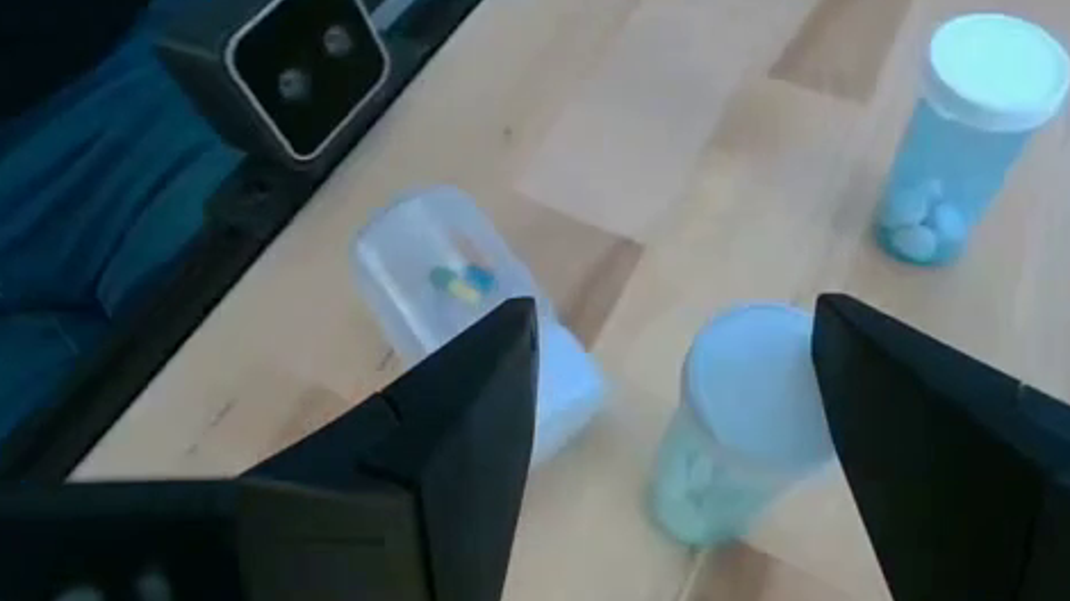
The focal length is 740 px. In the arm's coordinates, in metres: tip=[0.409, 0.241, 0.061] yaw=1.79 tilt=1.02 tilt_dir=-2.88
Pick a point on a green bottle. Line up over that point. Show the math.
Green bottle: pixel (731, 424)
Where the gripper would land: (689, 345)
Gap right in the image: about 0.006 m
Gap up in the image: about -0.013 m
Image right, in the arm's axes = (cos(yaw), sin(yaw)) = (cos(1.79), sin(1.79)) = (-0.217, 0.976)
Image up, in the arm's axes = (-sin(yaw), cos(yaw)) = (-0.976, -0.217)
Move = gap right * image right + gap up * image up = 0.006 * (-0.217, 0.976) + (-0.013) * (-0.976, -0.217) = (0.011, 0.009) m
New position = tip + move = (0.409, 0.241) + (0.011, 0.009) = (0.420, 0.250) m
Distance to move = sqrt(0.011^2 + 0.009^2) = 0.014 m
Already lined up (within 0.02 m)? 0.014 < 0.02, so yes
